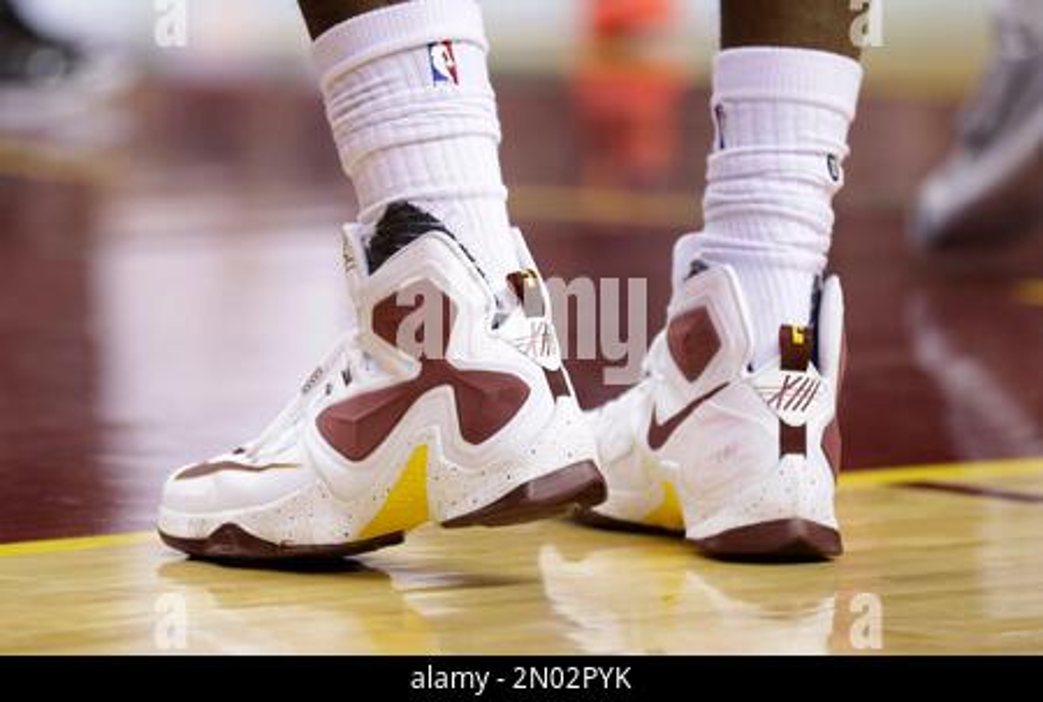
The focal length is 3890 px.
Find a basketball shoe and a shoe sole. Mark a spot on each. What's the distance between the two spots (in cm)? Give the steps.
Basketball shoe: pixel (402, 418), depth ≈ 269.1 cm
Shoe sole: pixel (494, 513), depth ≈ 264.3 cm
Difference across the image ≈ 9.1 cm
Depth difference = 269.1 - 264.3 = 4.8 cm
Distance = √(difference across the image² + depth difference²) = √(9.1² + 4.8²) = 10.3 cm
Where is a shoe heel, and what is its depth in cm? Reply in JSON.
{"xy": [541, 499], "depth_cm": 263.2}
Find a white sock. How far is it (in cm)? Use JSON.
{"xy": [775, 177], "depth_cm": 283.3}
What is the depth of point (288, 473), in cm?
275.4
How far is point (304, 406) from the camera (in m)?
2.785
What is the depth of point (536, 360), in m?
2.677
